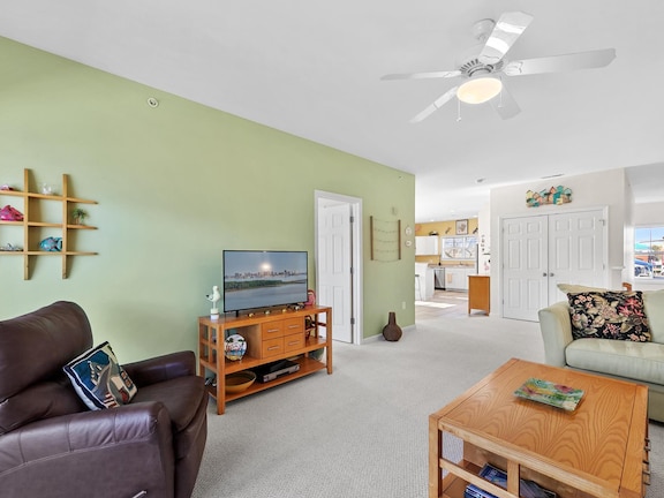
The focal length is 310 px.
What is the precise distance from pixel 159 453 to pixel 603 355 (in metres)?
2.99

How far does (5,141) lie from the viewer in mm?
1917

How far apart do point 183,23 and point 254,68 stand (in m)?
0.53

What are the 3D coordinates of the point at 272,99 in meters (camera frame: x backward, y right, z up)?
(-2.74, -0.52, 1.29)

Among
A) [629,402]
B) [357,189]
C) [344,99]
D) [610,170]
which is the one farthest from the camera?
[610,170]

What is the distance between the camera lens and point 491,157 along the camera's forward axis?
4.42m

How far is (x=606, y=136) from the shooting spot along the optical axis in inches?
145

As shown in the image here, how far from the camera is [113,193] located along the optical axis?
2305 millimetres

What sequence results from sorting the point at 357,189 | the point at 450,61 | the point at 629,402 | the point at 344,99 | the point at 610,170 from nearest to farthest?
1. the point at 629,402
2. the point at 450,61
3. the point at 344,99
4. the point at 357,189
5. the point at 610,170

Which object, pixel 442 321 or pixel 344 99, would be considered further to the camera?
pixel 442 321

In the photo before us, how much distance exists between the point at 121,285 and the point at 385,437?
220 cm

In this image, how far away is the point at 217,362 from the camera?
93.4 inches

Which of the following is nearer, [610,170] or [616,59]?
[616,59]

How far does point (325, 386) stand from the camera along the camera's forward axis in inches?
114

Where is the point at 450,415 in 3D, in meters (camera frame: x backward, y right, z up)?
(-1.41, 0.53, -0.76)

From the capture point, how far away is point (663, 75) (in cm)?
245

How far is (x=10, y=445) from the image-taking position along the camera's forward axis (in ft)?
3.83

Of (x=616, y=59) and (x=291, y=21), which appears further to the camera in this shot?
(x=616, y=59)

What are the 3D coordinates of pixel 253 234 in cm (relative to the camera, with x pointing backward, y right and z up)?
(-313, -80, 14)

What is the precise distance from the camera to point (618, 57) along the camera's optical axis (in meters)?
2.23

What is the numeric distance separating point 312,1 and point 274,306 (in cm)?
232

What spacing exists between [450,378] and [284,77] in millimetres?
3061

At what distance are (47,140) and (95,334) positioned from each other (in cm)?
137
